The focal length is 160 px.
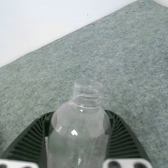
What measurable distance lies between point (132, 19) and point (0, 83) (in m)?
0.31

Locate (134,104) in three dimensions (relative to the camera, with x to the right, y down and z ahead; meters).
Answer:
(0.071, 0.029, 0.228)

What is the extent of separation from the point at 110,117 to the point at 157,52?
0.21 m

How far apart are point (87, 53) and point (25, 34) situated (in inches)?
5.63

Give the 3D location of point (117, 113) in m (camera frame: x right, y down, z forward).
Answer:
(0.046, 0.041, 0.224)

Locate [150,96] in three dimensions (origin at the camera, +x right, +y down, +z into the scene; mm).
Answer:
(94, 18, 231)

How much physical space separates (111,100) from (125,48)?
0.12 meters

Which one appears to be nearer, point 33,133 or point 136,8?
point 33,133

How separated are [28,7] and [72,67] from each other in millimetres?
149

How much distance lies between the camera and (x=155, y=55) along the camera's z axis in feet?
0.92

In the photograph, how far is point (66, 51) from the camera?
33.3cm

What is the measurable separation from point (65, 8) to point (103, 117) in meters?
0.30

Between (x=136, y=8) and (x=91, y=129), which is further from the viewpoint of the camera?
(x=136, y=8)

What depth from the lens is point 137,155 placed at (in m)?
0.08

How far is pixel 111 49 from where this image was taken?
31.1cm

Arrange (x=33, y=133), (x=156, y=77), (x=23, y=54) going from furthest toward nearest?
(x=23, y=54)
(x=156, y=77)
(x=33, y=133)

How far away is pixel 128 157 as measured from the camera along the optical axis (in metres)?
0.08

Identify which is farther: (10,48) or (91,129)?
(10,48)

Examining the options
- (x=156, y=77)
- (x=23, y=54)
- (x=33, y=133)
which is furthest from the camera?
(x=23, y=54)

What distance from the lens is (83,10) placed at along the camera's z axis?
1.213ft

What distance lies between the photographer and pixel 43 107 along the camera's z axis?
25.3 cm

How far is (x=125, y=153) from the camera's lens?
0.272 ft

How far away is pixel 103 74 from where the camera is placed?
0.27m
